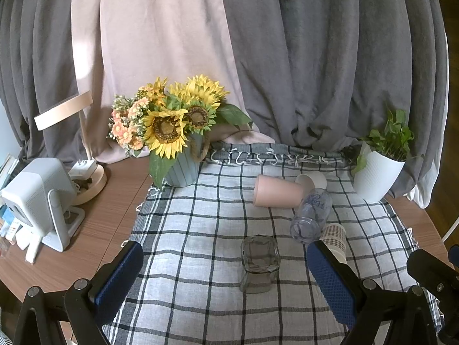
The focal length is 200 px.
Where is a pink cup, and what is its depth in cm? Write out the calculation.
Pixel: (278, 192)
Opposite edges: (277, 207), (280, 178)
Span in the image = sqrt((280 - 277)^2 + (207 - 178)^2) = 29 px
Real span: about 6.7 cm
Distance from the camera = focal length * real span / span in the image = 200 * 6.7 / 29 = 46.2 cm
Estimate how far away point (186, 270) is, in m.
0.336
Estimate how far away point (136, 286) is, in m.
0.303
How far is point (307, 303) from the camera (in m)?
0.277
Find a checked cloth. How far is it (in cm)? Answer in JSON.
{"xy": [184, 326], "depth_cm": 25.4}
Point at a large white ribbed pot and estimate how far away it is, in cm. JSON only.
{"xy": [375, 179], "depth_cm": 41.5}
